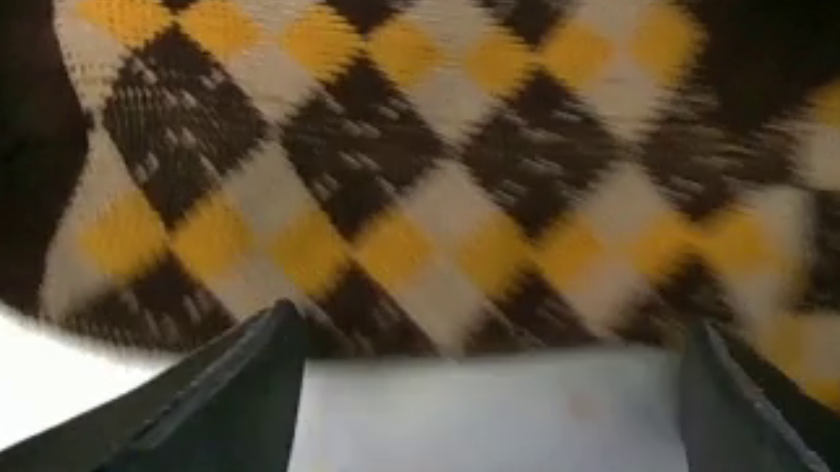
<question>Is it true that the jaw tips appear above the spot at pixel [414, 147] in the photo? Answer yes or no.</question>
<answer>No.</answer>
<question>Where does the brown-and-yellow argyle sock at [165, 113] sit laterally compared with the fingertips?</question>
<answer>It's 2.3in to the left.</answer>
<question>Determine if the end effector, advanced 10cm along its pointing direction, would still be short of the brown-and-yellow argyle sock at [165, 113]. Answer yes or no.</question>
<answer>No</answer>
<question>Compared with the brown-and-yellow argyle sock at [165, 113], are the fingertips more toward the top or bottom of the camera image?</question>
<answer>The fingertips are nearer the bottom of the camera image than the brown-and-yellow argyle sock at [165, 113].</answer>
